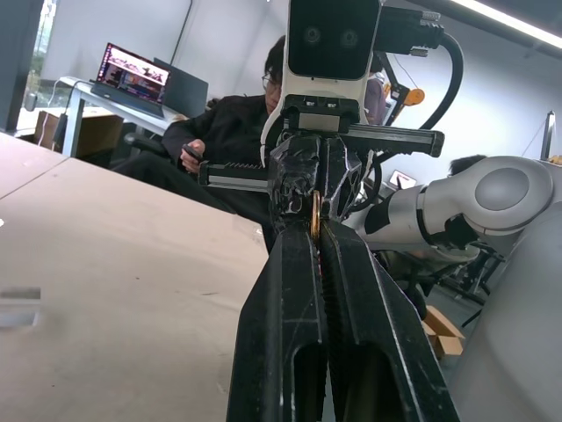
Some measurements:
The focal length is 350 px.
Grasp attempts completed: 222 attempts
Operator: Guess how far the spot at 315,214 is from the lens. Use cm.
Robot: 9.8 cm
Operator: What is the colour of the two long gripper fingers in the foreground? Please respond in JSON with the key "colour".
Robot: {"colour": "black"}
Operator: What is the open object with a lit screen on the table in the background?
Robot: A laptop computer
Operator: What's the z-distance of pixel 68,332 from the camera? Use cm.
Robot: 28.2 cm
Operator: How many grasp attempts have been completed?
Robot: 222 attempts
Operator: Looking at this photo, is pixel 184,235 farther from the camera than pixel 271,134? Reply YES or NO.
Robot: YES
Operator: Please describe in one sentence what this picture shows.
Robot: The picture shows a tilted view of a workspace in which a black robotic gripper extends over a pale tabletop, with a white robot arm at the right and a person in dark clothing seated near a laptop in the background.
